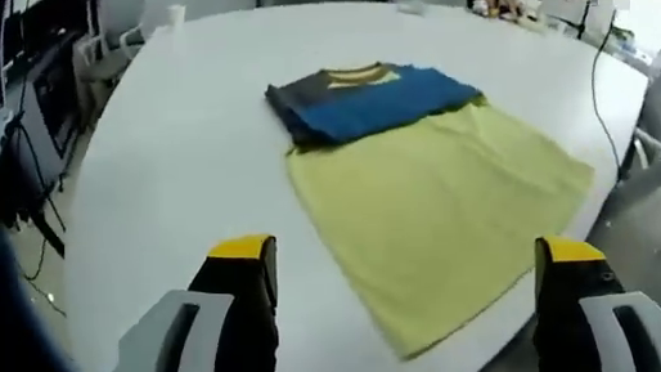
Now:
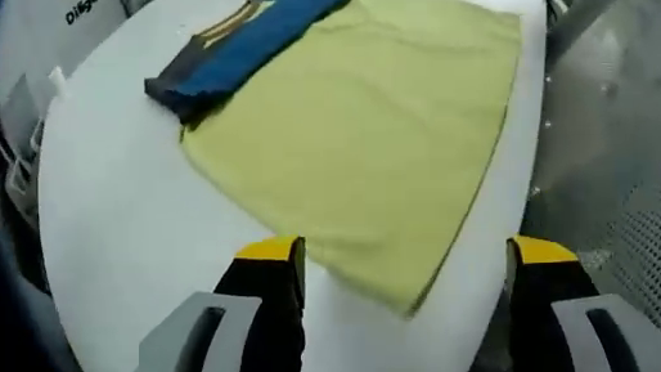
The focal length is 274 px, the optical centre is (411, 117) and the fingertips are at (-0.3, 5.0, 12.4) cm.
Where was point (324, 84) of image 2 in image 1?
[418, 174]
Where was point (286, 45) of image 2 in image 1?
[399, 125]
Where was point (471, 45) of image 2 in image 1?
[541, 186]
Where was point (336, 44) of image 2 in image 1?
[438, 142]
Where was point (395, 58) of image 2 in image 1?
[479, 175]
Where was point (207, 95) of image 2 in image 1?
[323, 136]
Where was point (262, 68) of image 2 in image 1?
[374, 136]
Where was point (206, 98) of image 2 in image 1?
[322, 137]
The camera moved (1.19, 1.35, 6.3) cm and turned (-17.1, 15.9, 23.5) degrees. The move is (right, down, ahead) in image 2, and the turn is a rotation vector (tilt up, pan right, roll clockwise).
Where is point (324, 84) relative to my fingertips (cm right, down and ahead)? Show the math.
Same point in image 1: (418, 174)
Lens distortion: too large to triangulate
Depth by eye ~ 23.7 cm
Right of the camera ~ -7.8 cm
Down from the camera ~ -3.0 cm
Offset = (right, down, depth) - fingertips = (-7.8, -3.0, 23.7) - (-0.3, 5.0, 12.4) = (-7.5, -8.0, 11.3) cm
Is that point where the fingertips would close? no
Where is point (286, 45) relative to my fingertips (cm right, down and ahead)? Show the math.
Same point in image 1: (399, 125)
Lens distortion: too large to triangulate
Depth by eye ~ 28.2 cm
Right of the camera ~ -14.3 cm
Down from the camera ~ -8.2 cm
Offset = (right, down, depth) - fingertips = (-14.3, -8.2, 28.2) - (-0.3, 5.0, 12.4) = (-14.0, -13.2, 15.8) cm
Is that point where the fingertips would close? no
